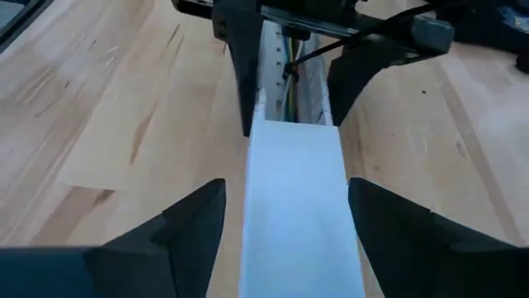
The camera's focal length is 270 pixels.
I want to know the distance between the gripper fingertips and the white cover @ (294,216). Give it in centimetres. A rough figure will do.
about 2 centimetres
